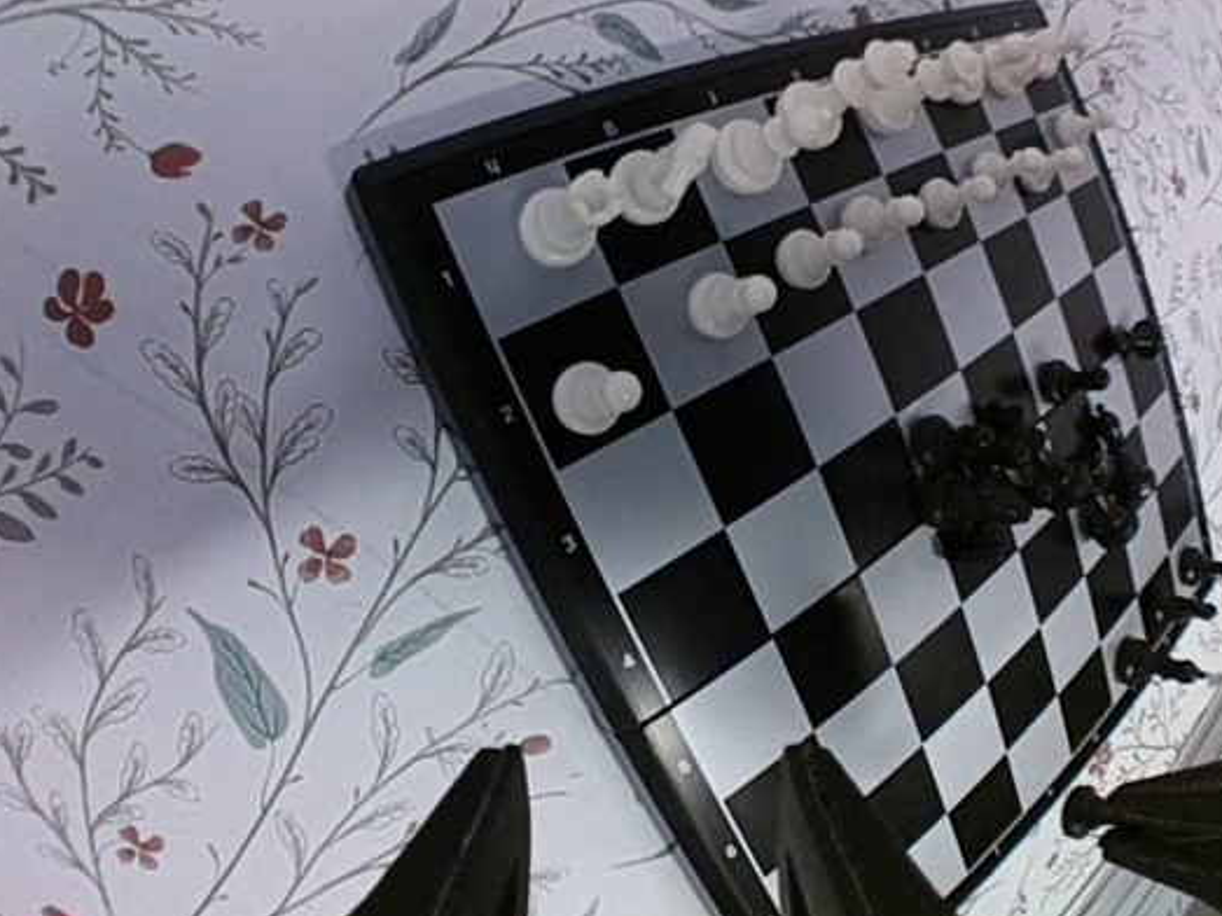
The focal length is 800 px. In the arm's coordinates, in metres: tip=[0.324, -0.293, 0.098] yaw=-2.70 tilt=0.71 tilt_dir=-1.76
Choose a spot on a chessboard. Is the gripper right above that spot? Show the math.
Chessboard: pixel (730, 554)
Spot straight below the gripper: (474, 640)
Error right in the image: about 0.059 m
Error up in the image: about 0.020 m
Image right, in the arm's axes = (cos(yaw), sin(yaw)) = (cos(-2.70), sin(-2.70)) = (-0.904, -0.427)
Image up, in the arm's axes = (-sin(yaw), cos(yaw)) = (0.427, -0.904)
Move = error right * image right + error up * image up = 0.059 * (-0.904, -0.427) + 0.020 * (0.427, -0.904) = (-0.045, -0.043) m
Target = tip + move = (0.324, -0.293) + (-0.045, -0.043) = (0.279, -0.336) m
Length of the move = sqrt((-0.045)^2 + (-0.043)^2) = 0.062 m
Lined up (within 0.02 m)? 0.062 >= 0.02, so no
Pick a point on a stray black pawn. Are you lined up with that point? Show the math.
Stray black pawn: pixel (1061, 379)
Spot straight below the gripper: (474, 640)
Error right in the image: about 0.187 m
Error up in the image: about 0.068 m
Image right, in the arm's axes = (cos(yaw), sin(yaw)) = (cos(-2.70), sin(-2.70)) = (-0.904, -0.427)
Image up, in the arm's axes = (-sin(yaw), cos(yaw)) = (0.427, -0.904)
Move = error right * image right + error up * image up = 0.187 * (-0.904, -0.427) + 0.068 * (0.427, -0.904) = (-0.140, -0.141) m
Target = tip + move = (0.324, -0.293) + (-0.140, -0.141) = (0.184, -0.434) m
Length of the move = sqrt((-0.140)^2 + (-0.141)^2) = 0.199 m
Lined up (within 0.02 m)? 0.199 >= 0.02, so no
